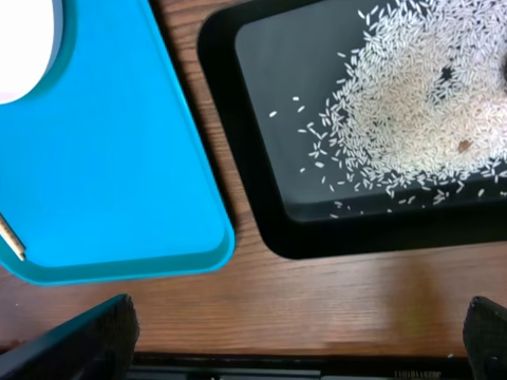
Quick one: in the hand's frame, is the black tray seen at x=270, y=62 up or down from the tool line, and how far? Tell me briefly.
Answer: Shift 5.1 centimetres up.
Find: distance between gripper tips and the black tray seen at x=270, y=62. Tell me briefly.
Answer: About 19.8 centimetres from the black tray seen at x=270, y=62.
